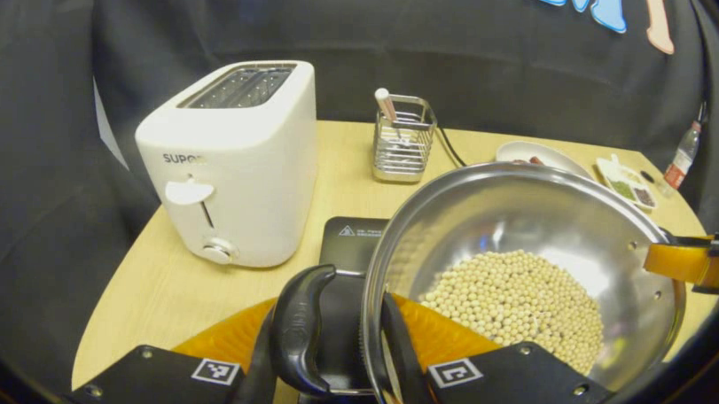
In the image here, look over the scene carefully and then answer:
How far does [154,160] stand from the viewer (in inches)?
6.72

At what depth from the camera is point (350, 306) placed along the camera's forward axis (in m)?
0.20

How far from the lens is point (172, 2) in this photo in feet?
1.04

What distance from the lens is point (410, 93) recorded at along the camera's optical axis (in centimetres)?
52.4

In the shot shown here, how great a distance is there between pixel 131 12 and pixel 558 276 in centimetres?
83.5

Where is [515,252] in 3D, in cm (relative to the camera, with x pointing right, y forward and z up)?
(15.0, 24.2, -6.0)

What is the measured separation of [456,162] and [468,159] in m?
0.03

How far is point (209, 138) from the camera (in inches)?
6.36

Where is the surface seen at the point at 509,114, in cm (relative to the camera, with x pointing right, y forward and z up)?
(35.5, 56.6, 21.6)

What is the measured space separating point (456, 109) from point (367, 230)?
1.432 ft

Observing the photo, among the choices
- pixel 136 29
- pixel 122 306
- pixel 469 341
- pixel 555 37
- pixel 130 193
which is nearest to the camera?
pixel 469 341

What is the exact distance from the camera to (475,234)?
0.24 meters

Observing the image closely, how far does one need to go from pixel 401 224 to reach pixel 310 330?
0.10 metres

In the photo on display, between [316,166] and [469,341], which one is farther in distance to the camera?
[316,166]

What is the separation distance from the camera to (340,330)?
18.0 cm

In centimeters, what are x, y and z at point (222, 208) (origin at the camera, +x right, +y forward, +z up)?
(-10.5, 20.0, -0.9)

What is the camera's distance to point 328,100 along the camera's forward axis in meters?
0.53

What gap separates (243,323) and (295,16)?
0.52 metres

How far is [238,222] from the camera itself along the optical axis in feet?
0.70

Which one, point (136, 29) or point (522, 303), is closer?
point (522, 303)

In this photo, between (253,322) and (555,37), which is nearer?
(253,322)

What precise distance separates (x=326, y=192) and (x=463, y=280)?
22.7 centimetres

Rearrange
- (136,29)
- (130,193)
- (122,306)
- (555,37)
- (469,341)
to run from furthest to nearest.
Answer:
(130,193) → (555,37) → (136,29) → (122,306) → (469,341)
